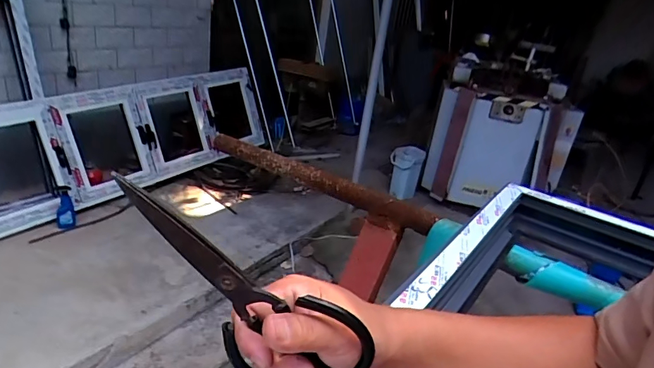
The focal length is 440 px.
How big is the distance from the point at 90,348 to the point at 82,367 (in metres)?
0.072

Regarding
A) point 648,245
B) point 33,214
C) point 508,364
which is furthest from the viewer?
point 33,214

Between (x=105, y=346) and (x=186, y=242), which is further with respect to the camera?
(x=105, y=346)

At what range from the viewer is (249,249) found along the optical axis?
2461mm

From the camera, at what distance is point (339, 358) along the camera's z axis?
322 mm

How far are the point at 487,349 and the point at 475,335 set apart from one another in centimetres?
1.5

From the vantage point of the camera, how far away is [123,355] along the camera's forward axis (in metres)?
1.775

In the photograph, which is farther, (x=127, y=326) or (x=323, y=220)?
(x=323, y=220)

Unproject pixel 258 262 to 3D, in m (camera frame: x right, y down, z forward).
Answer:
(-0.377, 0.433, 2.411)

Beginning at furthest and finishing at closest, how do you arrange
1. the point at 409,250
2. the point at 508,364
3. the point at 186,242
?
the point at 409,250 > the point at 508,364 > the point at 186,242

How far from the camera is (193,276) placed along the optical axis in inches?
87.90

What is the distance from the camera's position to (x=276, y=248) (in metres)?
2.538

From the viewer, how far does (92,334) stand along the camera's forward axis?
1.758 meters

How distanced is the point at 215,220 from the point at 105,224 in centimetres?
63.5

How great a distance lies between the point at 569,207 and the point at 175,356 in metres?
1.625

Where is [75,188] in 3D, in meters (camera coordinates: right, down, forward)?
(-1.482, 0.028, 2.589)

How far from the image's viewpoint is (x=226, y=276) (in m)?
0.296

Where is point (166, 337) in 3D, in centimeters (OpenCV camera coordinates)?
(-70.0, 66.9, 190.8)

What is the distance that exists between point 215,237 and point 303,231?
545 mm

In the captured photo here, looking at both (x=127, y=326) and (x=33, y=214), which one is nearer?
(x=127, y=326)

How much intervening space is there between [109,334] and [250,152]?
1.143m

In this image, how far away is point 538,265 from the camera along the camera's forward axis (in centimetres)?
77.7

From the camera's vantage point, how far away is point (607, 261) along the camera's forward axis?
80.4 centimetres
